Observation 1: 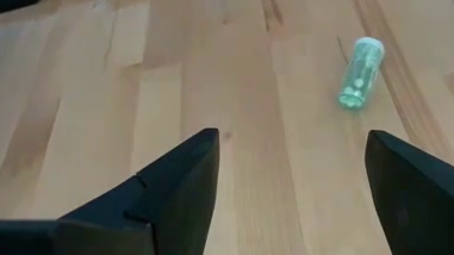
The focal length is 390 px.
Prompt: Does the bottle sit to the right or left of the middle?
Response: right

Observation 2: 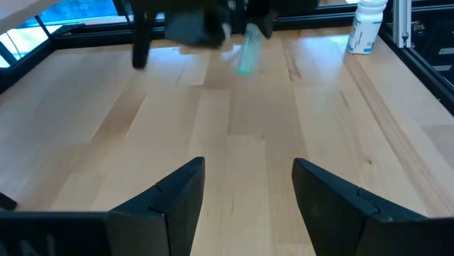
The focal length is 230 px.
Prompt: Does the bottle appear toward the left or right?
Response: right

